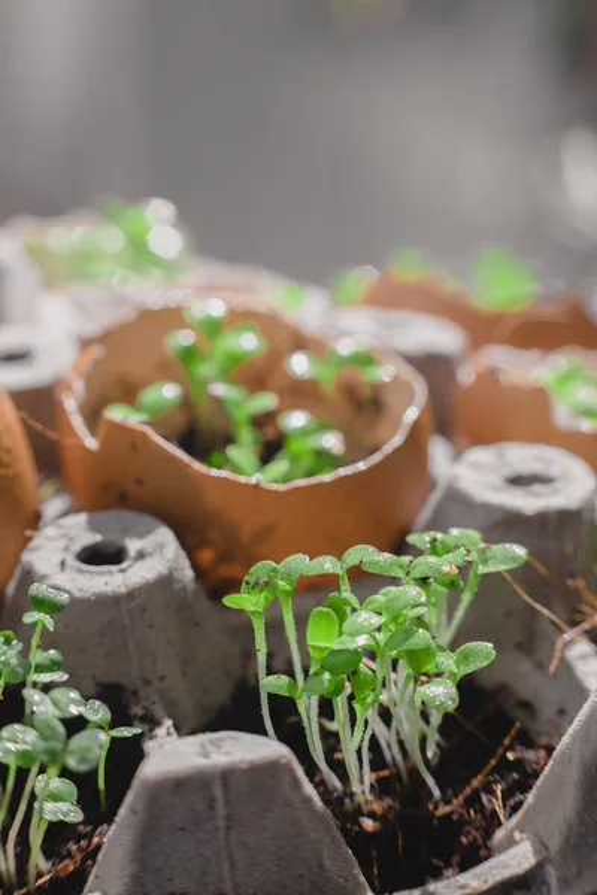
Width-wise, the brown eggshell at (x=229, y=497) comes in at 41 mm.
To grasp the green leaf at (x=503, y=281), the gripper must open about 9 mm.
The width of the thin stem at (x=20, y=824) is 1 mm.
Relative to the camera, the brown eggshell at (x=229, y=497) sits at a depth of 156 mm.
